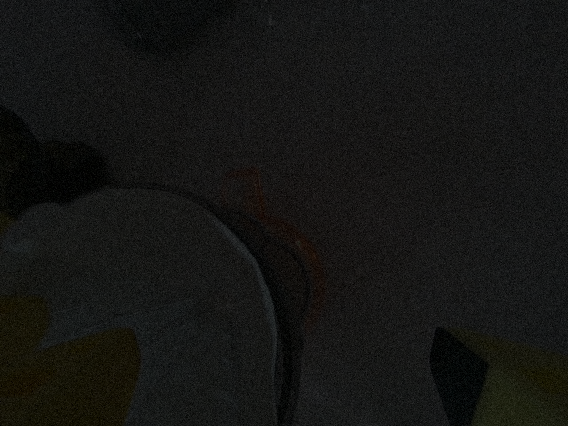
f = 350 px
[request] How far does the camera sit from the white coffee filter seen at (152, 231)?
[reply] 11.4 cm
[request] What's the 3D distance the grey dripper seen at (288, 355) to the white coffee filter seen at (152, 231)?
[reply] 5.9 cm
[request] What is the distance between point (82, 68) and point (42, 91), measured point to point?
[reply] 4.4 cm
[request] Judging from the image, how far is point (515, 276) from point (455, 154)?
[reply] 9.3 cm
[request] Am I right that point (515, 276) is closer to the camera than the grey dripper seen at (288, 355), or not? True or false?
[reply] false
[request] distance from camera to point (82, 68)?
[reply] 30.9 cm
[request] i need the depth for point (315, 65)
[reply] 27.1 cm
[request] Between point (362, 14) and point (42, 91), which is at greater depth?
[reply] point (42, 91)
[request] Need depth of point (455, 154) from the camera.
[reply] 24.9 cm
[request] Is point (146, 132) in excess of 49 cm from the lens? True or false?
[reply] false
